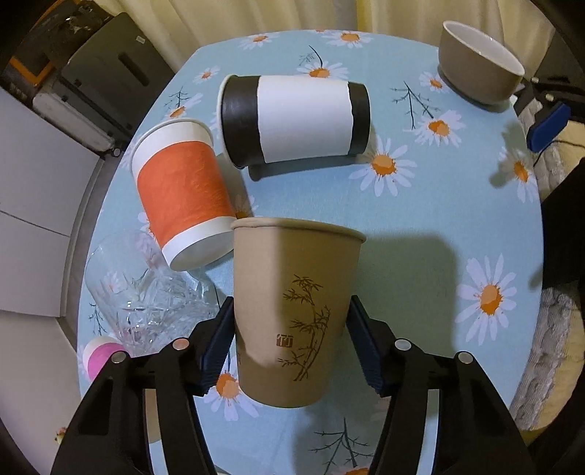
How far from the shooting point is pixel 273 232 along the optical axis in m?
0.086

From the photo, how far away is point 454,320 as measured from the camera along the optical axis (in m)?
0.122

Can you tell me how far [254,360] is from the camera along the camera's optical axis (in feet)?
0.301

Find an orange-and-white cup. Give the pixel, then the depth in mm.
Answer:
(183, 193), 119 mm

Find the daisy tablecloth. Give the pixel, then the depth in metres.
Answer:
(420,226), 0.141 metres

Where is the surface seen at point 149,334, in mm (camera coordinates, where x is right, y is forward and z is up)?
(-86, 107, -54)

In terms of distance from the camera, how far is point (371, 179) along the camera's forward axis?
15.6 centimetres

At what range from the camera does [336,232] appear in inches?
3.48

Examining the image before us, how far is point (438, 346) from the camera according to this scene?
0.120 meters

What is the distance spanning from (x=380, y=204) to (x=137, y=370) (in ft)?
0.557

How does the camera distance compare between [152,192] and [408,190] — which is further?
[408,190]

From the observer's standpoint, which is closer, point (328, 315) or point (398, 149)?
point (328, 315)

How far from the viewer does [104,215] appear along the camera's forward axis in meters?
0.215

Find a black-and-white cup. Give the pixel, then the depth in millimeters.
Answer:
[296,117], 118 millimeters

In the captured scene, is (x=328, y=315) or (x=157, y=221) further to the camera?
(x=157, y=221)

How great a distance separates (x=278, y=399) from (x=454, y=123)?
255 millimetres

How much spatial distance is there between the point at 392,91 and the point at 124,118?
1011 mm

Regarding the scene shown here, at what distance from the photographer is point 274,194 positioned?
169 millimetres

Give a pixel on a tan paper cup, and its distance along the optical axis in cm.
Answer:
[292,310], 8.7 cm

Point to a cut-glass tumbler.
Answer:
[146,291]

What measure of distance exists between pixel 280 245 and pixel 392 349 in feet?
0.195

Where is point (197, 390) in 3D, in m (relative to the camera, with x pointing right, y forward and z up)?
(-0.033, 0.061, -0.051)

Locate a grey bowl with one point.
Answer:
[479,61]
